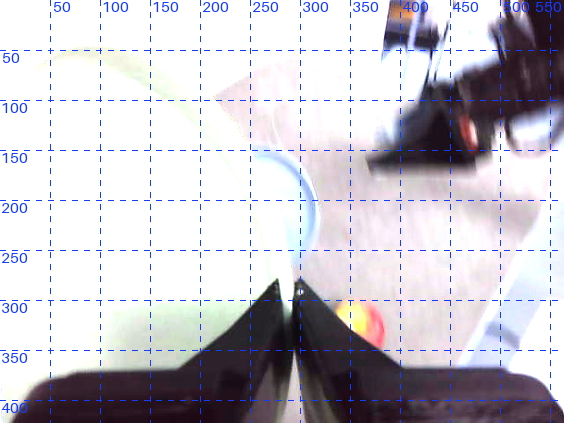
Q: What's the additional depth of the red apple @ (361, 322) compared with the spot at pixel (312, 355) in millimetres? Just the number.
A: 460
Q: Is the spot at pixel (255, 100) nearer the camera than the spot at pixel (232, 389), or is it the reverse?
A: spot at pixel (232, 389)
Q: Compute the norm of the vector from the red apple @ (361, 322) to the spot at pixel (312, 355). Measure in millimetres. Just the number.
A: 485
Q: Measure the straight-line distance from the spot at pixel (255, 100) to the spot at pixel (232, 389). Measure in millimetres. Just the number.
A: 974
